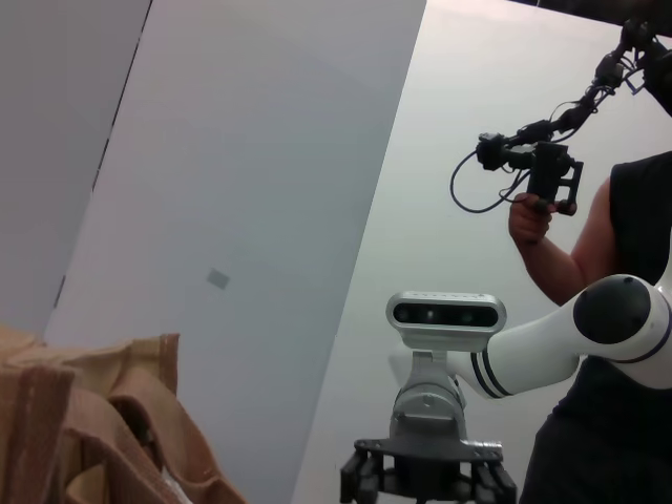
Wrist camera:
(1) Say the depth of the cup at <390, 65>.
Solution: can't see any cup
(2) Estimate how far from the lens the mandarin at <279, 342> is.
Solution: not in the image
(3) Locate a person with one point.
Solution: <596, 431>
